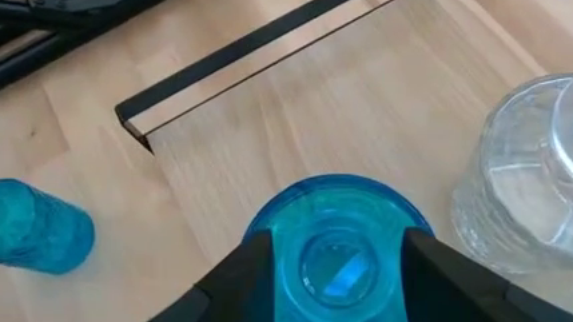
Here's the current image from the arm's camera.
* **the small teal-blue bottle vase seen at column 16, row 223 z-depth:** 31.2 cm
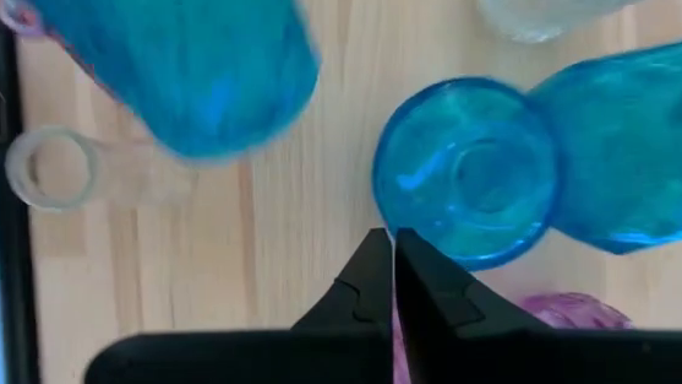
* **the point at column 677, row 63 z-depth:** 12.1 cm
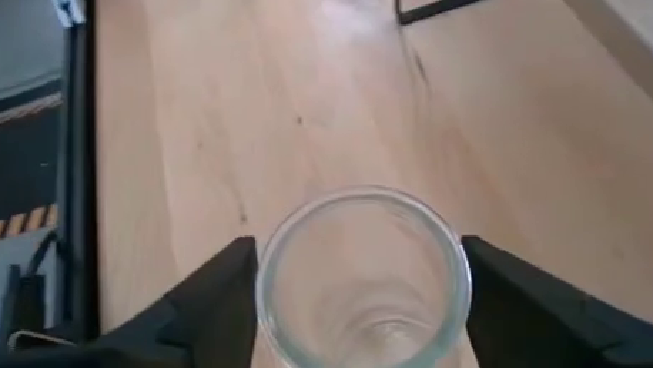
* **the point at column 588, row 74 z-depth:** 28.2 cm
